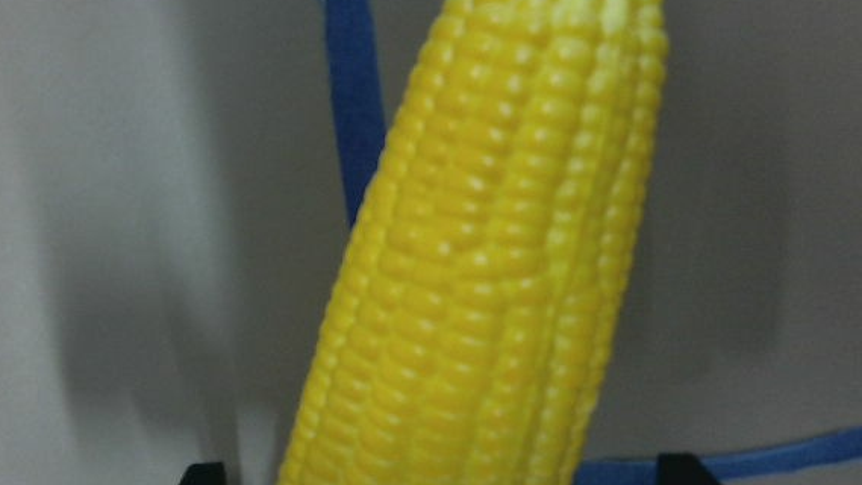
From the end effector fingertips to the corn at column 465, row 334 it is 0.066 metres.
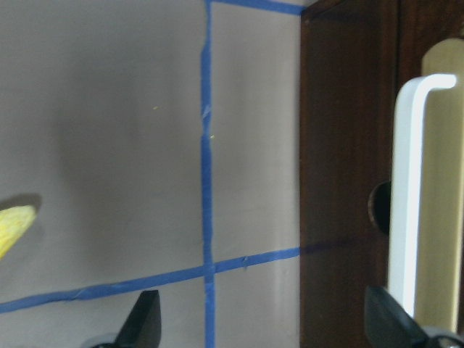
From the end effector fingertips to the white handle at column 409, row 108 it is 0.129 metres.
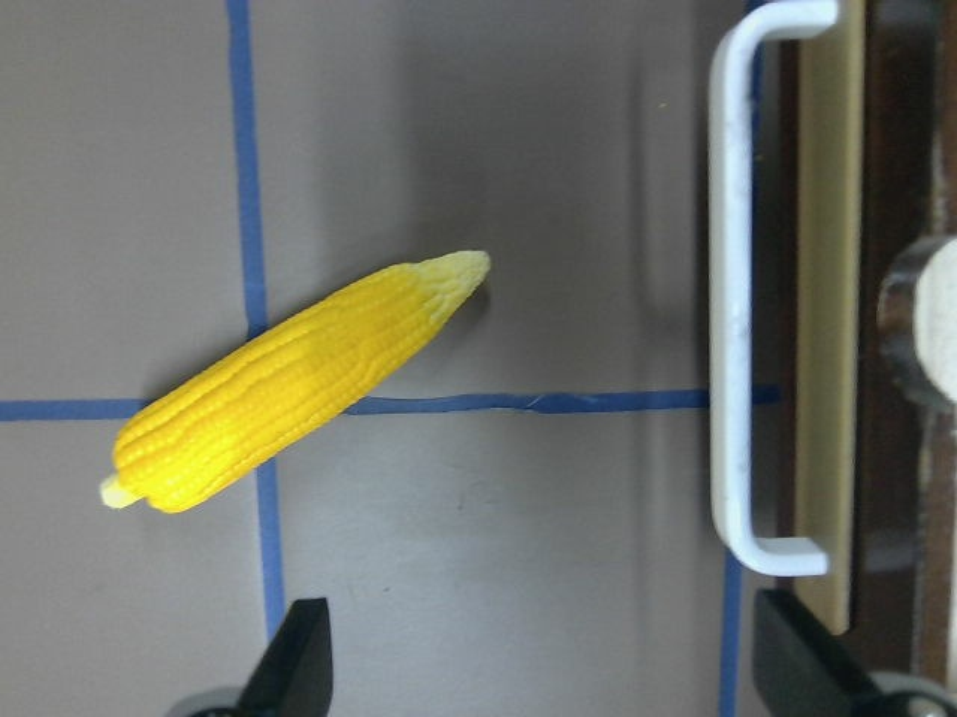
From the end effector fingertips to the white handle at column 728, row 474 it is 0.090 metres.
